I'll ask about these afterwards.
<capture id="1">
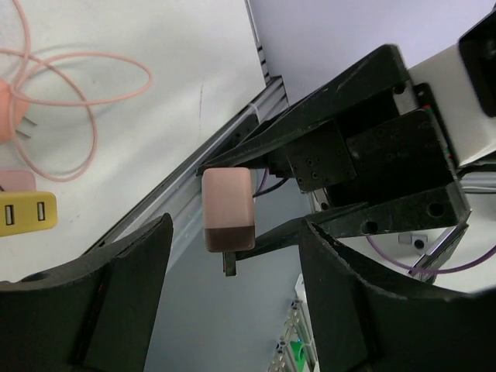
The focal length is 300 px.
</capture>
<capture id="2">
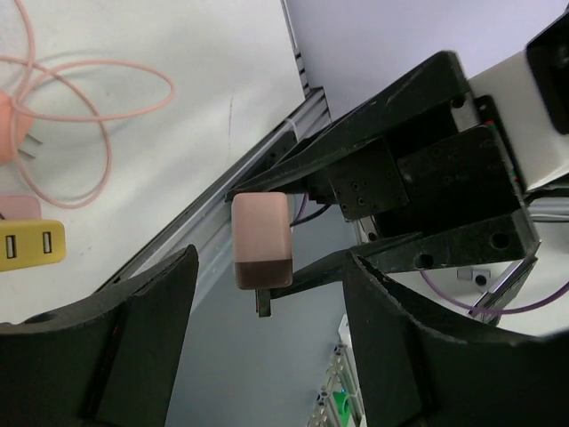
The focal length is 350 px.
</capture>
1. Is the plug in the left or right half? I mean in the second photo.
Left.
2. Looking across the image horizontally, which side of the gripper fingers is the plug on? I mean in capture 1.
Left.
